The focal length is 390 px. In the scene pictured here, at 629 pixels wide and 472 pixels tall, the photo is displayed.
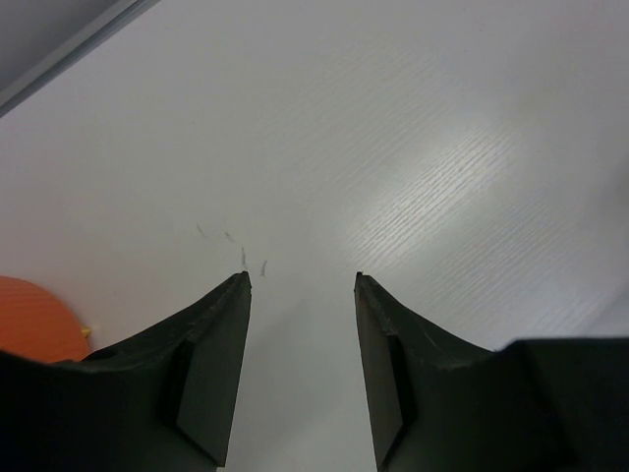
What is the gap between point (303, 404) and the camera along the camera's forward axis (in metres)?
0.284

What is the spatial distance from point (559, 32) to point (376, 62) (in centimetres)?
15.4

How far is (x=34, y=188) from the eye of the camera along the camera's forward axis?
30.1 centimetres

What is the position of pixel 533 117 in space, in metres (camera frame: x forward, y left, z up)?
(0.307, -0.173, 0.096)

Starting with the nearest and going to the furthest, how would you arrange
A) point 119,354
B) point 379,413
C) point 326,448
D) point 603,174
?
1. point 119,354
2. point 379,413
3. point 326,448
4. point 603,174

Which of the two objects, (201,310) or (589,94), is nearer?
(201,310)

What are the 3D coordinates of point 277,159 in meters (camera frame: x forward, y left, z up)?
(0.304, 0.032, 0.060)

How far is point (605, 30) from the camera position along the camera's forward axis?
1.034 feet

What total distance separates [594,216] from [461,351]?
29.5 cm

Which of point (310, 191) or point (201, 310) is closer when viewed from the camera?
point (201, 310)

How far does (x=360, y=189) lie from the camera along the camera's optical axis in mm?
301

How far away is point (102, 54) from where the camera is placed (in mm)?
311

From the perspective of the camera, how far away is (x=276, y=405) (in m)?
0.284

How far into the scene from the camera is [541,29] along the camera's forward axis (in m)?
0.315

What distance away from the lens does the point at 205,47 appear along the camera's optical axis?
31.3 cm

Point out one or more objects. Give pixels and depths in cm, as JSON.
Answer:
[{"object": "orange bowl", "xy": [34, 320], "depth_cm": 23.3}]

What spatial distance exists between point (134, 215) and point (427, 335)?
10.79 inches

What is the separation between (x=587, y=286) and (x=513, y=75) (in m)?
0.177
